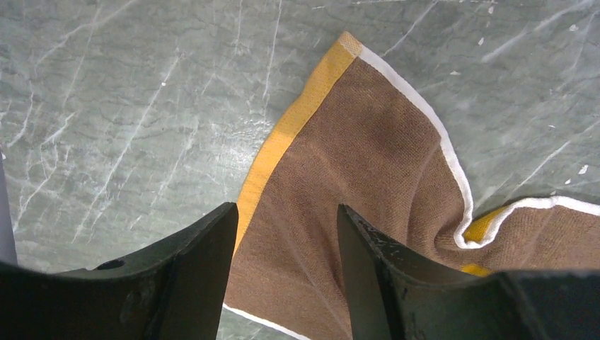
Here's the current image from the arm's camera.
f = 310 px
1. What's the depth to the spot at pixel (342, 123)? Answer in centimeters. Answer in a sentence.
From the viewpoint of this photo, the spot at pixel (342, 123) is 20 cm away.
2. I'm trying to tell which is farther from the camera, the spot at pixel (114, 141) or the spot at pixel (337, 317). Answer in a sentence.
Seen from the camera, of the spot at pixel (114, 141) and the spot at pixel (337, 317) the further one is the spot at pixel (337, 317).
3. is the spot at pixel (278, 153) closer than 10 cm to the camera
No.
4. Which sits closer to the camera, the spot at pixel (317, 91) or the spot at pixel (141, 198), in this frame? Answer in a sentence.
Of the spot at pixel (317, 91) and the spot at pixel (141, 198), the camera is closer to the spot at pixel (317, 91).
